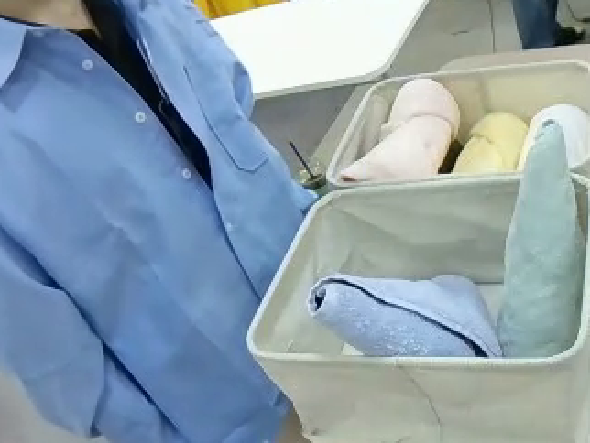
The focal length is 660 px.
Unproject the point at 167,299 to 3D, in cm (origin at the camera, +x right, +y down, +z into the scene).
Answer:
(-14.1, 8.3, 71.7)

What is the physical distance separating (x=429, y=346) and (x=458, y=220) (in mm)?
189

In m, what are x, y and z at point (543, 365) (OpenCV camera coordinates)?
(0.168, 0.098, 0.422)

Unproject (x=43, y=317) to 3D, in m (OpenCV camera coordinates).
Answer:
(-0.257, 0.093, 0.638)

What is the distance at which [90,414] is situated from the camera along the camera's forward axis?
0.713m

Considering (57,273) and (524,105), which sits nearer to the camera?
(57,273)

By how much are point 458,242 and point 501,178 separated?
0.311ft

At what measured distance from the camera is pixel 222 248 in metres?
0.758

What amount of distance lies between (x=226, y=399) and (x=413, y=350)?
13.46 inches

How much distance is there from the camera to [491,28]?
347.4 centimetres

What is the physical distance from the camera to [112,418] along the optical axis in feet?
2.395

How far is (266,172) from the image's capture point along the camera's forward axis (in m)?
0.838

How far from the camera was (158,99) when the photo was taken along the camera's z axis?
719mm

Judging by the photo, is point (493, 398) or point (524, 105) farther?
point (524, 105)

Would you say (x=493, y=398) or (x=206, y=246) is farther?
(x=206, y=246)

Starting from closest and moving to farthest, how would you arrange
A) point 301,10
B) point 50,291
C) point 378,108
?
point 50,291 → point 378,108 → point 301,10

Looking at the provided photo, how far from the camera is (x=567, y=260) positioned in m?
0.508

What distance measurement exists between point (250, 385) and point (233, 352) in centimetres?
5.0

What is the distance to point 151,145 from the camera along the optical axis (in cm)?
69.0

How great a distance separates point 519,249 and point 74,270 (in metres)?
0.430

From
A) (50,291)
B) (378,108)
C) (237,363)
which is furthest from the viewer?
(378,108)

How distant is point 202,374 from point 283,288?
19.8 centimetres

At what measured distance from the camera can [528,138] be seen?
2.473 feet
